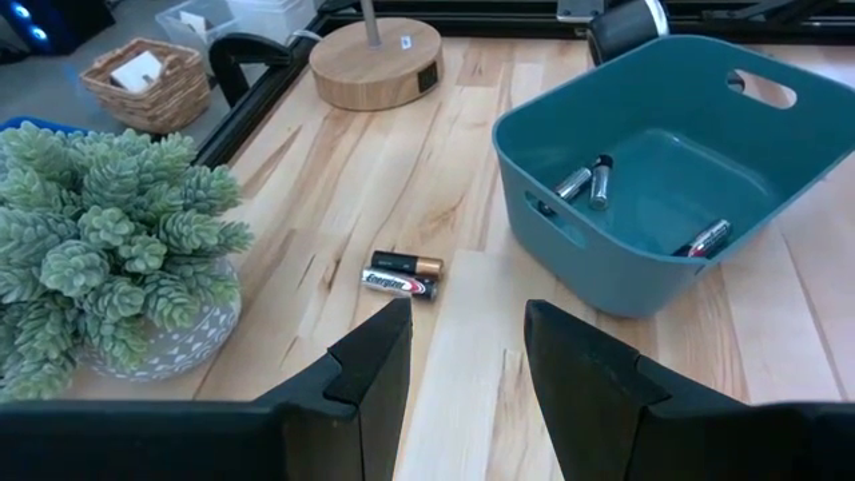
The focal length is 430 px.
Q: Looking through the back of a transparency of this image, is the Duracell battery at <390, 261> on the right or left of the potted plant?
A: left
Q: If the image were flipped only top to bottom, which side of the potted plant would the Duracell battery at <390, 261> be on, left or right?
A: right
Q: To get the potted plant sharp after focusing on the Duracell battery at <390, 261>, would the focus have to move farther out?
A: no
